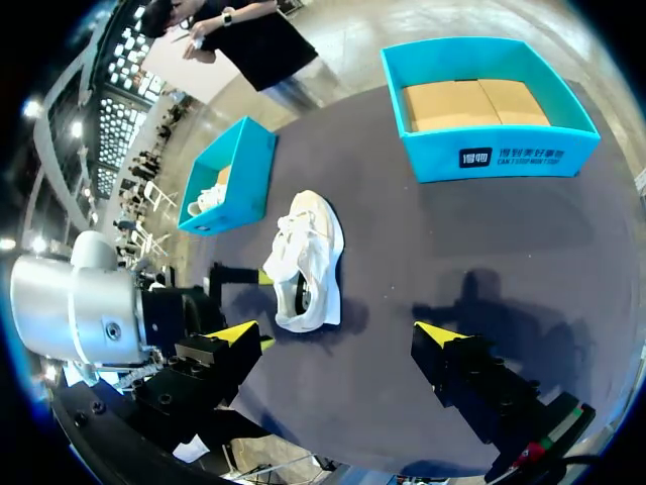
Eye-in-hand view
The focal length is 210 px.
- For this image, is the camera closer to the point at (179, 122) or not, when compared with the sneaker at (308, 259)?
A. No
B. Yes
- A
